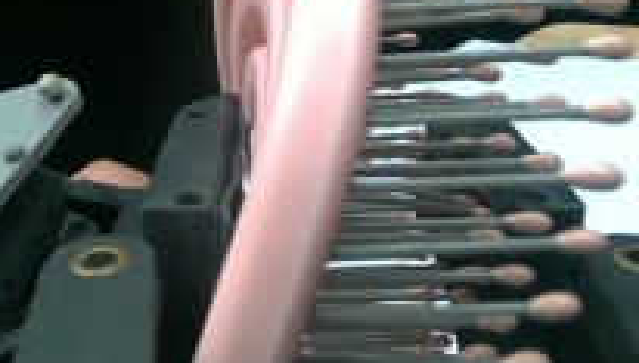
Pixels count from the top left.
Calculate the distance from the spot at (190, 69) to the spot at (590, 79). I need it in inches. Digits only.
32.7
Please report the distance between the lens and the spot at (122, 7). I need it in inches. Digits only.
43.5
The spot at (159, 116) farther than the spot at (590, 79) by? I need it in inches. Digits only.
27.5
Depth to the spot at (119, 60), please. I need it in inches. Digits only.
44.5
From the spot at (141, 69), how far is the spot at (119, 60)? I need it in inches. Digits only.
1.6
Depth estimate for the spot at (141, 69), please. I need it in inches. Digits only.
45.3
